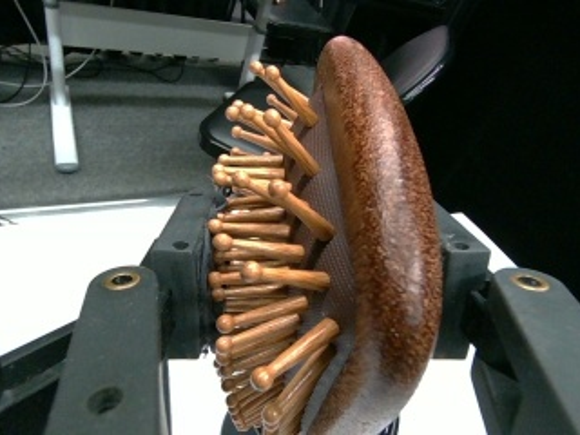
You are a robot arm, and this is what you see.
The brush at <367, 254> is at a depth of 6.6 cm.
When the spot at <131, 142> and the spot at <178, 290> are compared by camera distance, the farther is the spot at <131, 142>.
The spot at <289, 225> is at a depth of 9.5 cm.
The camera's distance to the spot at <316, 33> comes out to 184.4 cm.
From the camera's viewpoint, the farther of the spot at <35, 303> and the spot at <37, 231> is the spot at <37, 231>.
